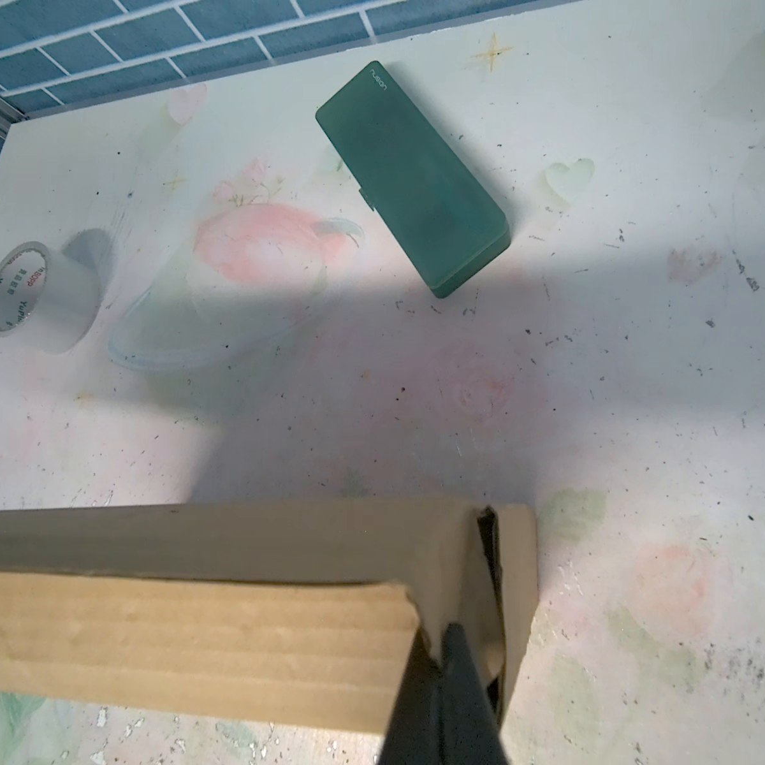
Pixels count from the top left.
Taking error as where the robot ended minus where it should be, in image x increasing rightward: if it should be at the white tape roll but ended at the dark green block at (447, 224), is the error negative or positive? Positive.
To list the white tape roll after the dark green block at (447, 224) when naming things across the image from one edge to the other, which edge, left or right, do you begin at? Right.
